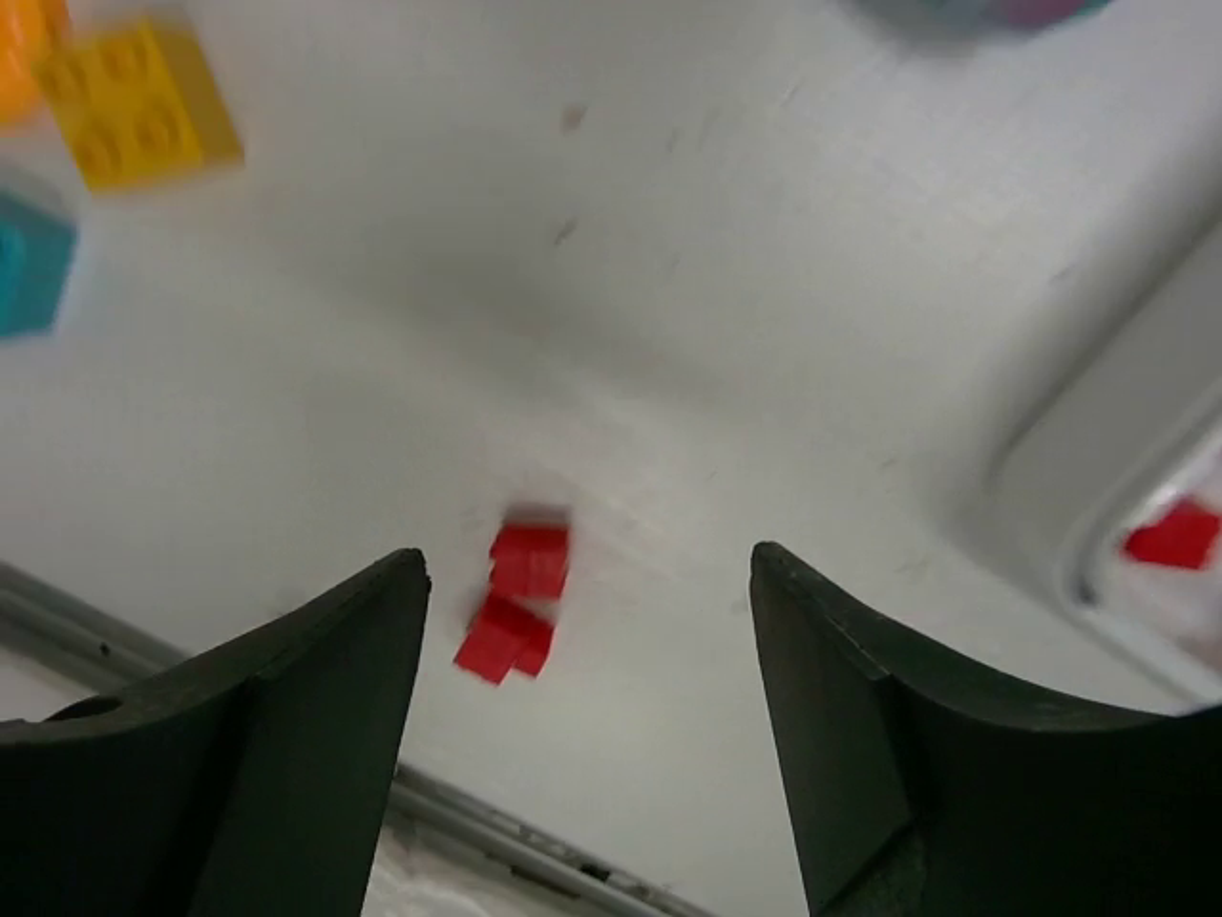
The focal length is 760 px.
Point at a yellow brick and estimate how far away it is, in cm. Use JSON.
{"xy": [134, 96], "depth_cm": 17.1}
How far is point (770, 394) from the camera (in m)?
0.21
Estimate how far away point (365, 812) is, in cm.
11.0
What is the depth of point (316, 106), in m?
0.19
